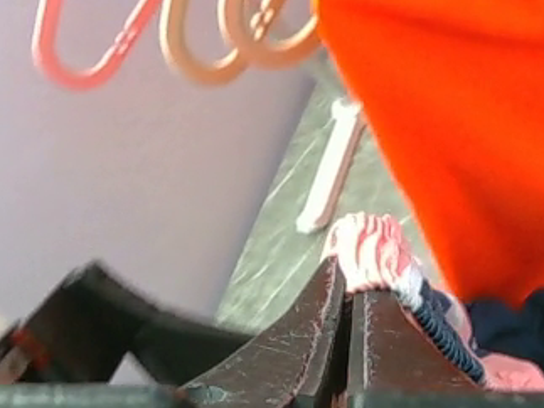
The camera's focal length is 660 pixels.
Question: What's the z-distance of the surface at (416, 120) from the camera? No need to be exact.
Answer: 41 centimetres

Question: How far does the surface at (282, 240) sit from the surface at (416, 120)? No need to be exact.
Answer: 50 centimetres

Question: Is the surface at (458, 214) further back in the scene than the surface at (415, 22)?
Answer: yes

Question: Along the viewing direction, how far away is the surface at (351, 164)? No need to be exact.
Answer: 87 centimetres

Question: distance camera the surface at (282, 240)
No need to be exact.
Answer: 90 centimetres

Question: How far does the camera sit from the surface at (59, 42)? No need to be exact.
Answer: 76 centimetres

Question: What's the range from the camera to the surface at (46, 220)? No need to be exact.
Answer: 78 centimetres

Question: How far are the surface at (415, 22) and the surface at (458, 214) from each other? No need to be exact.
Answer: 18 centimetres

